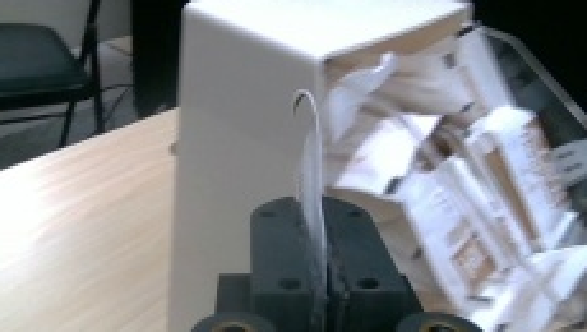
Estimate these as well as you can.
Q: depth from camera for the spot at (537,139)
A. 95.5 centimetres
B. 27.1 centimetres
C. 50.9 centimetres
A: B
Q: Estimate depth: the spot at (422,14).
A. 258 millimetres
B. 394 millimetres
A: A
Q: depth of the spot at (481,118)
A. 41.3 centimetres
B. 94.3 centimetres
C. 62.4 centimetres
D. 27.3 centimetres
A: D
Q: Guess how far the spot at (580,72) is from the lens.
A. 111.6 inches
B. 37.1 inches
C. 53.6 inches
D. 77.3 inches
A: B
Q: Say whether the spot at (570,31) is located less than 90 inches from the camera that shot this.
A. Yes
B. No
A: A
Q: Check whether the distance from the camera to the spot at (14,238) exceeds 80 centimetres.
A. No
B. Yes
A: A
